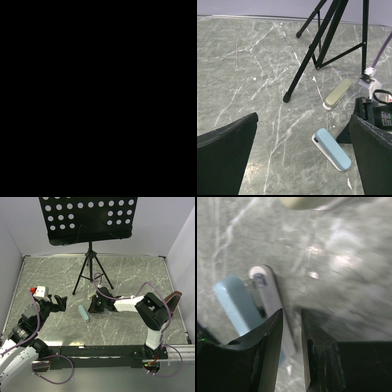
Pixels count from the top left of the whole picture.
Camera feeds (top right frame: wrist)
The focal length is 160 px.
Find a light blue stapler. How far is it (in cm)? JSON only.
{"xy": [332, 149], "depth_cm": 35.1}
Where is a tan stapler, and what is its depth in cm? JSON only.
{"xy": [337, 94], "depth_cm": 43.4}
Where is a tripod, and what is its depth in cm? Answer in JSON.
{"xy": [328, 42], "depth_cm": 43.1}
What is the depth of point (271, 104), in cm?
42.1
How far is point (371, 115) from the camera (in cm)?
32.5
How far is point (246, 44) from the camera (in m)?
0.513
